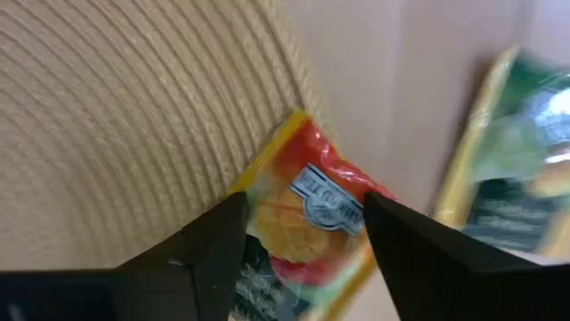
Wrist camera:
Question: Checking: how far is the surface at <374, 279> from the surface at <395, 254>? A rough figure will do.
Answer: 4 cm

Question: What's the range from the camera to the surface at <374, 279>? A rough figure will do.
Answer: 12 cm

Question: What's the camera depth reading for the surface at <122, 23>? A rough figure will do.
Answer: 9 cm

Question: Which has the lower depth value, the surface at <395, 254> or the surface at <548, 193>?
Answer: The surface at <395, 254>

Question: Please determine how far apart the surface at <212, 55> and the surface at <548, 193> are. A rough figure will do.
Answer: 14 cm

